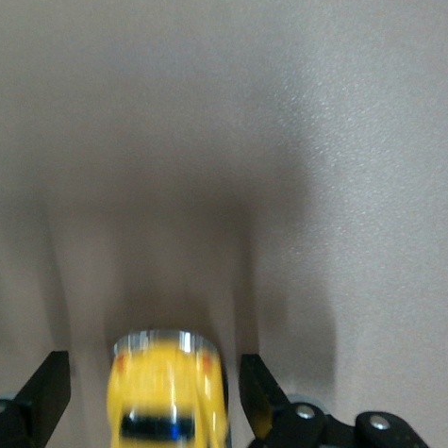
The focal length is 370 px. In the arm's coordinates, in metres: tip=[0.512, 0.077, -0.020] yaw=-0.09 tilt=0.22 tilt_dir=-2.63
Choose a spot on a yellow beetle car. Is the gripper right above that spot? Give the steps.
Yellow beetle car: at (168, 386)
Spot straight below the gripper: (155, 363)
Offset right in the image ~ 0.014 m
Offset up in the image ~ 0.015 m (as if seen from straight overhead; perspective puts the point's pixel below the landing spot)
Image right, in the arm's axes = (cos(yaw), sin(yaw)) = (cos(-0.09), sin(-0.09)) = (0.996, -0.090)
Image up, in the arm's axes = (-sin(yaw), cos(yaw)) = (0.090, 0.996)
Move = offset right * image right + offset up * image up = 0.014 * (0.996, -0.090) + 0.015 * (0.090, 0.996) = (0.015, 0.014) m
Goal = tip + move = (0.512, 0.077) + (0.015, 0.014) = (0.527, 0.091) m
Length of the move = sqrt(0.015**2 + 0.014**2) = 0.021 m
Lined up (within 0.02 m)? 0.021 >= 0.02, so no
